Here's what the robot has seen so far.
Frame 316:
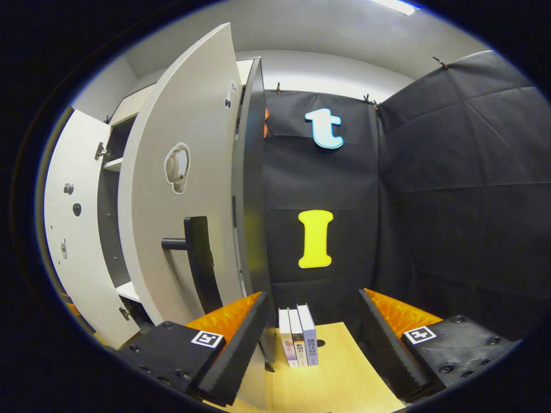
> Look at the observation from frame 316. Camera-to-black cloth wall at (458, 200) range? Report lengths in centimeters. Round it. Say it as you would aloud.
thirty-seven centimetres
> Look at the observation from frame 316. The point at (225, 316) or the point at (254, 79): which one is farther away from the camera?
the point at (254, 79)
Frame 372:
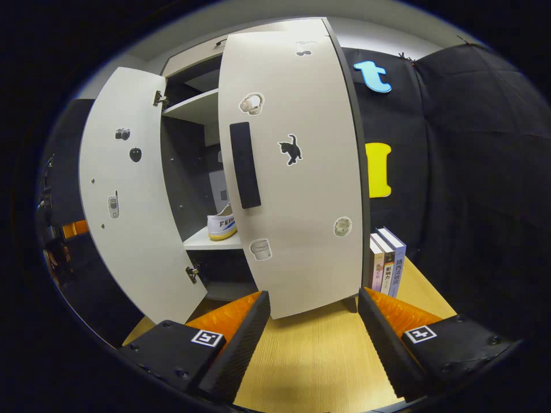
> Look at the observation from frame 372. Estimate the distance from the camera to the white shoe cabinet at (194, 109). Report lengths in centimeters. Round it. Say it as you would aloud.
forty-six centimetres
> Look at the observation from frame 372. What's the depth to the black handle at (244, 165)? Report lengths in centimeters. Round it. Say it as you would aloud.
thirty centimetres
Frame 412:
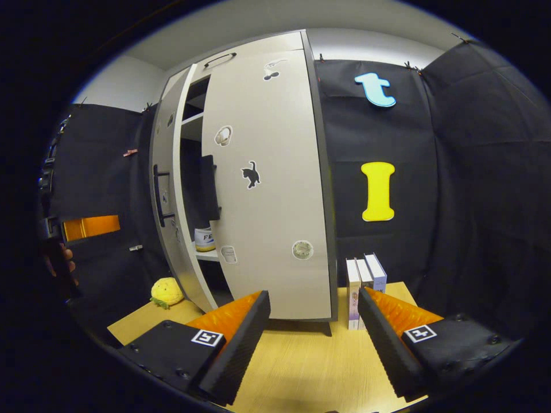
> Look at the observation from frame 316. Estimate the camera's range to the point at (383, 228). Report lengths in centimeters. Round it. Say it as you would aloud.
seventy-six centimetres
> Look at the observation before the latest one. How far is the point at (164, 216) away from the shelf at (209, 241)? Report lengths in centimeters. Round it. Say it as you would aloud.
fifteen centimetres
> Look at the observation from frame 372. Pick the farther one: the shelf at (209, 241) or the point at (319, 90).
the shelf at (209, 241)
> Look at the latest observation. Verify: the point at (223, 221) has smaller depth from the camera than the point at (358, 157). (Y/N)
Y
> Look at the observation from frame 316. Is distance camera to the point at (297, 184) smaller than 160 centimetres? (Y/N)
Y
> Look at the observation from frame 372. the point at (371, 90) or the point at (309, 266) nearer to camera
the point at (309, 266)
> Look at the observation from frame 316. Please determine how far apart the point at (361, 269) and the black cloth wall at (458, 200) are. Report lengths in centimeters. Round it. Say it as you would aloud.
sixty centimetres
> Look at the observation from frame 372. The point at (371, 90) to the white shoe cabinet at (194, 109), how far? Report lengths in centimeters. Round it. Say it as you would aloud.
eighty centimetres
